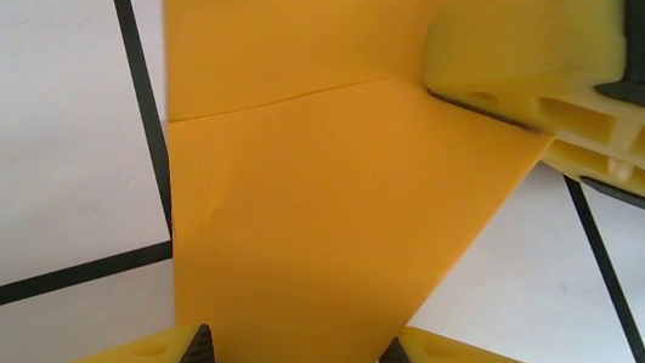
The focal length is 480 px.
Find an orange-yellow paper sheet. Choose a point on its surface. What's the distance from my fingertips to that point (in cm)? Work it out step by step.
Where the fingertips would meet: pixel (296, 347), depth ~ 9.4 cm
Orange-yellow paper sheet: pixel (333, 188), depth ~ 11.2 cm
Forward = object depth - fingertip depth = 11.2 - 9.4 = 1.8 cm
Right of the fingertips ~ 0.9 cm
Down from the fingertips ~ -3.0 cm
Total distance = sqrt(forward**2 + right**2 + down**2) = sqrt(1.8**2 + 0.9**2 + (-3.0)**2) = 3.6 cm
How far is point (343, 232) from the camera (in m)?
0.108
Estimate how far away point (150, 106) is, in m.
0.114
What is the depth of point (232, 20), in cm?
12.1
